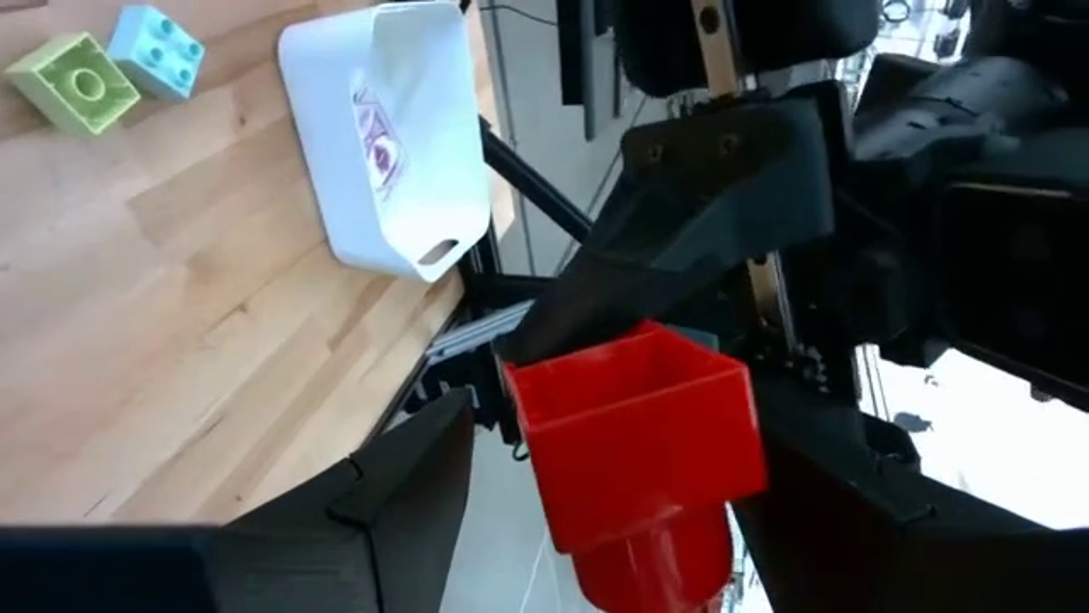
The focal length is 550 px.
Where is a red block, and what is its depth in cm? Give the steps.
Pixel: (637, 414)
Edges: (544, 501), (760, 440)
Size in pixels = √((760 − 544)² + (501 − 440)²) = 224 px
Physical size ≈ 3.2 cm
Depth = focal length × physical size / size in pixels = 550 × 3.2 / 224 = 7.9 cm
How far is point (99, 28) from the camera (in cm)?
26.6
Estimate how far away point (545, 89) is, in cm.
326.9
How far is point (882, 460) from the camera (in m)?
0.073
